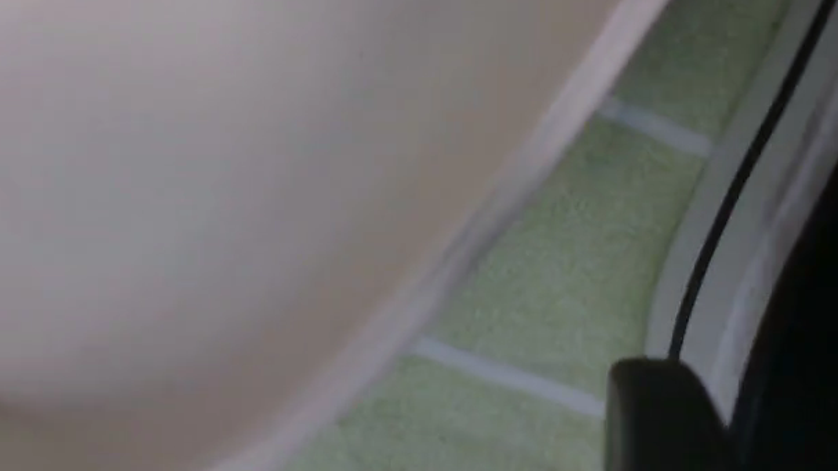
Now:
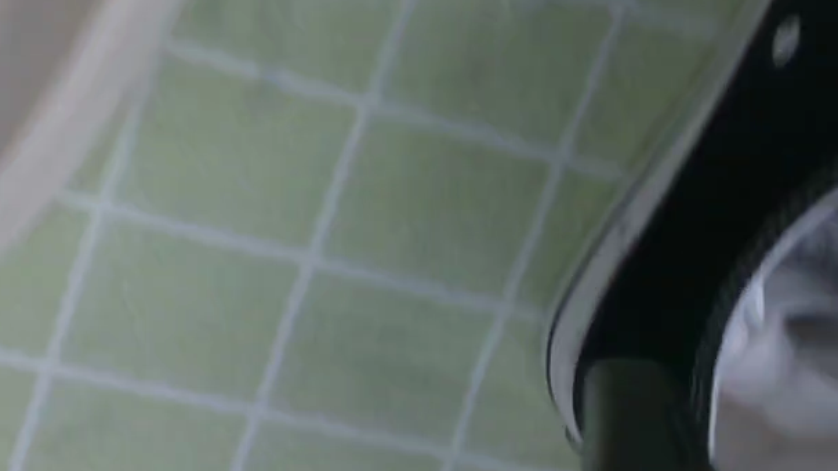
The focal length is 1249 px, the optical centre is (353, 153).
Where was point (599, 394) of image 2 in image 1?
on the gripper
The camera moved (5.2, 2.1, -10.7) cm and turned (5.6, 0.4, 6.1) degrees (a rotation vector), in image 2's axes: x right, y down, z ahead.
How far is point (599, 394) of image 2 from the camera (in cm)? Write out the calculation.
Match in image 1: it moves with the camera, so can't triangulate
Depth by eye ≈ 10.7 cm
